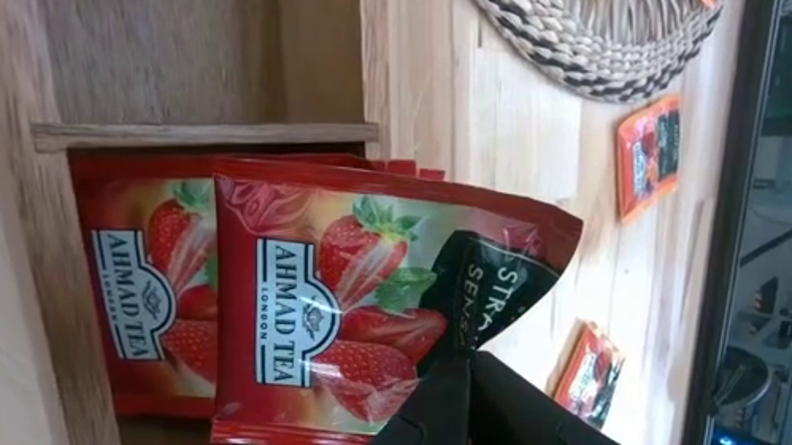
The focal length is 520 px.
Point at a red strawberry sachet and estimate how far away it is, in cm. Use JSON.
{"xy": [146, 196], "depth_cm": 10.9}
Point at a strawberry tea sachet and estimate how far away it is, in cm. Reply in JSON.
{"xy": [381, 270], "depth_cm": 11.1}
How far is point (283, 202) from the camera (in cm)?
10.7
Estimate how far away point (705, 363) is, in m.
0.481
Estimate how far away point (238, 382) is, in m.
0.115
